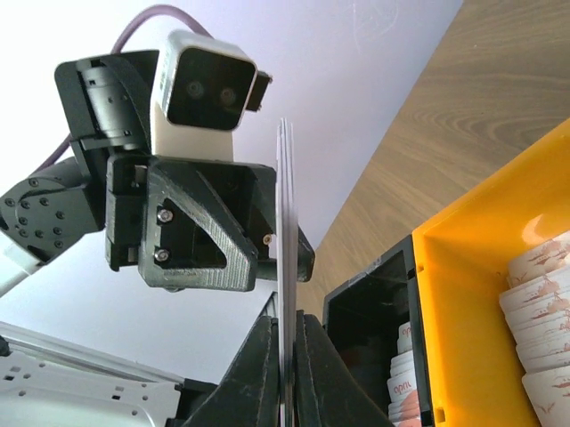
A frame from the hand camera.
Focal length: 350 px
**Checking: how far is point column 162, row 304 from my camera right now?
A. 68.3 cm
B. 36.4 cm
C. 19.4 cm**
A

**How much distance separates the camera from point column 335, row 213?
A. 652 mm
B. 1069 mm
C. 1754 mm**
A

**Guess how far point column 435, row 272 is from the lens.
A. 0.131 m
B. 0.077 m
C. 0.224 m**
C

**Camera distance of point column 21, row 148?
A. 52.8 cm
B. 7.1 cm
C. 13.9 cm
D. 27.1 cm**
A

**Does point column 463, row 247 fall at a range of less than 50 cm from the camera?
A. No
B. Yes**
B

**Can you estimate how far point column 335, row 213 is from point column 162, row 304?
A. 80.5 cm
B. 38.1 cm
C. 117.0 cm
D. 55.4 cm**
B

